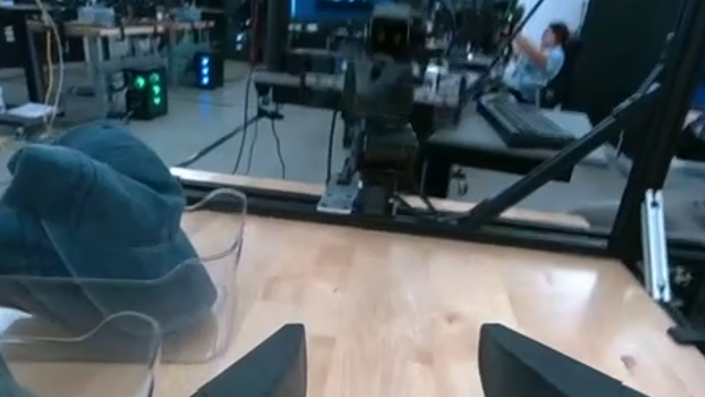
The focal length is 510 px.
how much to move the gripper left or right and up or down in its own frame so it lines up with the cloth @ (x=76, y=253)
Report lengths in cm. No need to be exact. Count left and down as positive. 22, 8
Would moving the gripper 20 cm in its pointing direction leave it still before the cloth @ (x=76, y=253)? Yes.
